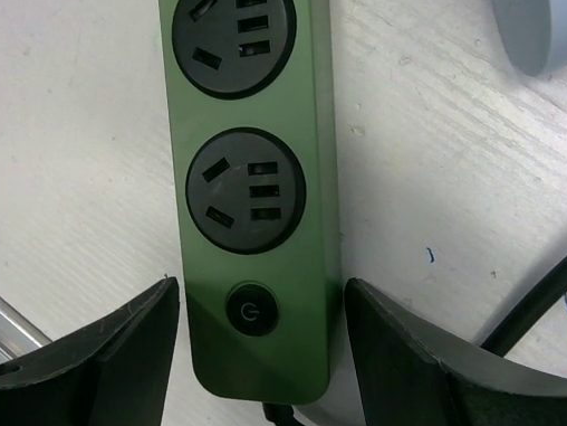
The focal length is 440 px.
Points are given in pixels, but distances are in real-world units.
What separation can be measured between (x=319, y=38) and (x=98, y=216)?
0.366ft

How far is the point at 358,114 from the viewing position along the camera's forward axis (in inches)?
5.68

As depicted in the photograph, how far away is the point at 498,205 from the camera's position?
135 millimetres

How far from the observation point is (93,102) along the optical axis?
0.172 m

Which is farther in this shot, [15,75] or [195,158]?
[15,75]

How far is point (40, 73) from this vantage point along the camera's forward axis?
177 mm

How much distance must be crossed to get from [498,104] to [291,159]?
0.065 meters

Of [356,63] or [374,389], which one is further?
[356,63]

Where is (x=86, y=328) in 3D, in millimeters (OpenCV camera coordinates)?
(-45, 26, 97)

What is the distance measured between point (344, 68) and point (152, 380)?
0.361 ft

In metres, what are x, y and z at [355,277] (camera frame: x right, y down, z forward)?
(0.024, 0.022, 0.147)

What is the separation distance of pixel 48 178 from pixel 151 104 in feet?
0.193

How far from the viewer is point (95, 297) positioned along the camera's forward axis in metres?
0.182

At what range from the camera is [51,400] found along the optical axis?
60 mm

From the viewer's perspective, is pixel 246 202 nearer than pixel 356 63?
Yes

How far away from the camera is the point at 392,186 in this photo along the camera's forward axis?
5.66 inches

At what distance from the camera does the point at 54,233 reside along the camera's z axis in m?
0.185
